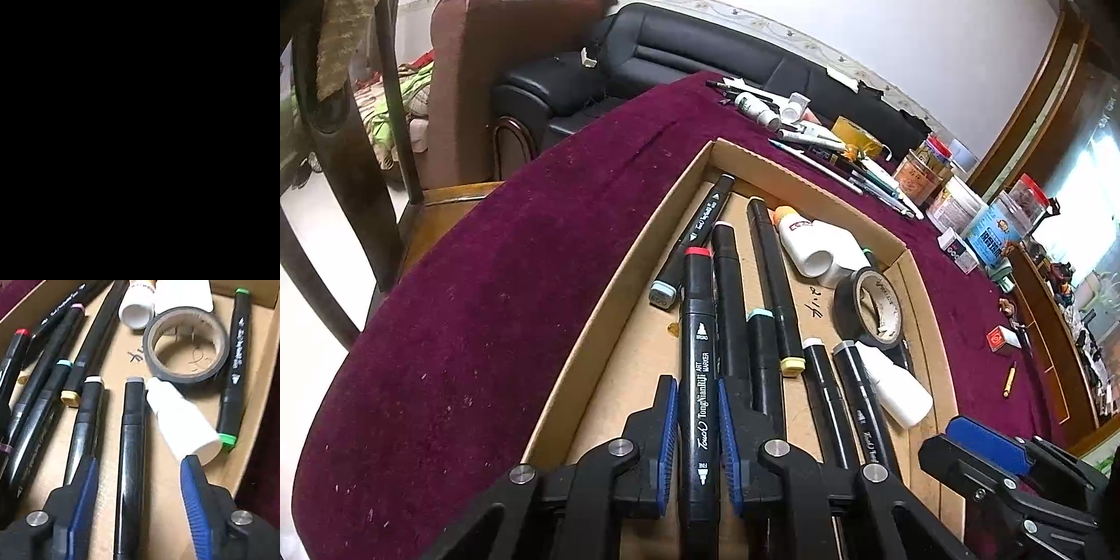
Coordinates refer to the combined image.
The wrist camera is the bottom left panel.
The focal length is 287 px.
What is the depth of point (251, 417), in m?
0.153
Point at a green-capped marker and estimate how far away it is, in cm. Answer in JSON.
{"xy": [235, 362], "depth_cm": 18.6}
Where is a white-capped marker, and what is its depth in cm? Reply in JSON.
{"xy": [86, 446], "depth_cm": 16.7}
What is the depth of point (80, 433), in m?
0.171
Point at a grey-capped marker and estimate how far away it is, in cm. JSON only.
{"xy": [130, 492], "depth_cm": 14.6}
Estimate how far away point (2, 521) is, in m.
0.147
